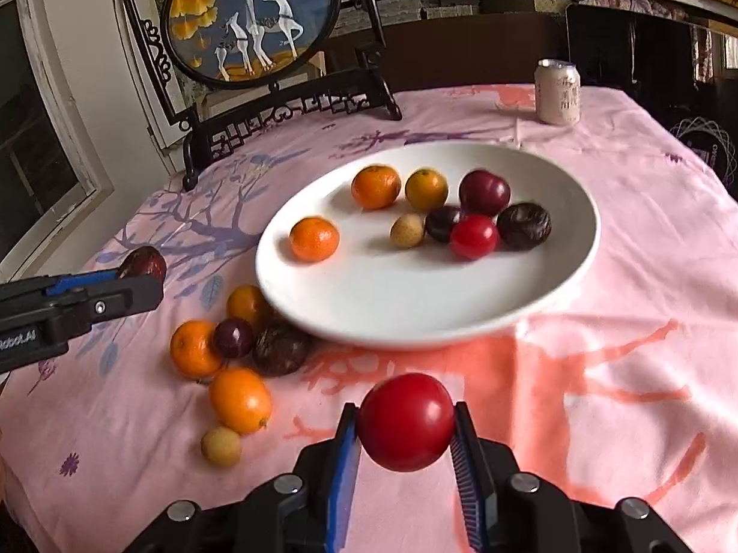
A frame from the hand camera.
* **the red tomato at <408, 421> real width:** 30 mm.
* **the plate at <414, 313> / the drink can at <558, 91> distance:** 394 mm.
